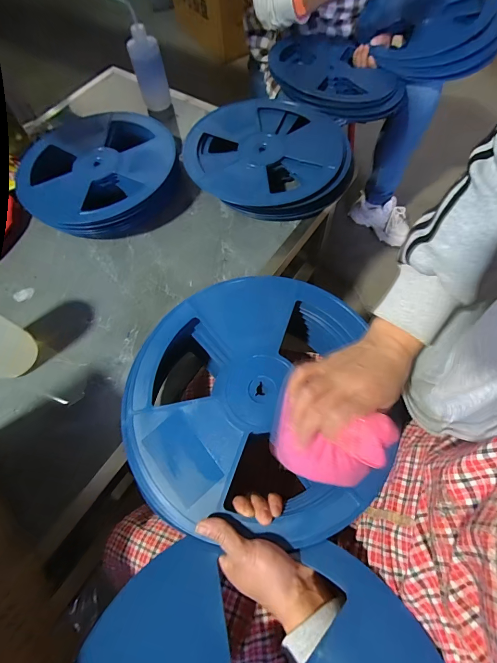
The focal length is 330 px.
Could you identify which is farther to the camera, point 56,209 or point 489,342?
point 56,209

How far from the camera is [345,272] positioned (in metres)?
1.14

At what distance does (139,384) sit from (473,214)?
400 mm

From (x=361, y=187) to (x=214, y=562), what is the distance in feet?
4.10

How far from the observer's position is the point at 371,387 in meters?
0.31

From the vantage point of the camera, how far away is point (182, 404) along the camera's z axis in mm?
393

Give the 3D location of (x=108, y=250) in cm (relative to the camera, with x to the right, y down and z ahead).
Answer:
(-28.6, -16.6, 67.0)

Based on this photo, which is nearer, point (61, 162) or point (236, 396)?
point (236, 396)

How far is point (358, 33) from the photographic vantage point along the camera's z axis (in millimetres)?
900

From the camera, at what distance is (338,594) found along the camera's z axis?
0.982 feet

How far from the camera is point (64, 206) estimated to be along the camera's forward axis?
25.51 inches

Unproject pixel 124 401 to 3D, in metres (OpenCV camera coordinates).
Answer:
(-0.157, 0.089, 0.416)

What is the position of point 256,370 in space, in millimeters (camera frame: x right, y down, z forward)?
(10, 48, 407)

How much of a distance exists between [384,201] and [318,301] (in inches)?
34.61

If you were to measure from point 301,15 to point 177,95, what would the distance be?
352 millimetres

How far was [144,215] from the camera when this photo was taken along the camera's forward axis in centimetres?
66.6

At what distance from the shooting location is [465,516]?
226mm

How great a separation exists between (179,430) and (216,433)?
45mm

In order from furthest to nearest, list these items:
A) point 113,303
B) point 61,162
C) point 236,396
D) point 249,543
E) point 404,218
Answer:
point 404,218
point 61,162
point 113,303
point 236,396
point 249,543

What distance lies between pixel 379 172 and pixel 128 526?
1.15 meters

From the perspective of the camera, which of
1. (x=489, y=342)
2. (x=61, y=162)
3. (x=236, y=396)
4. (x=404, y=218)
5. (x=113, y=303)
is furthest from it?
(x=404, y=218)

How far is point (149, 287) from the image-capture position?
2.058ft

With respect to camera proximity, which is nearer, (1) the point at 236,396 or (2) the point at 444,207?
(2) the point at 444,207
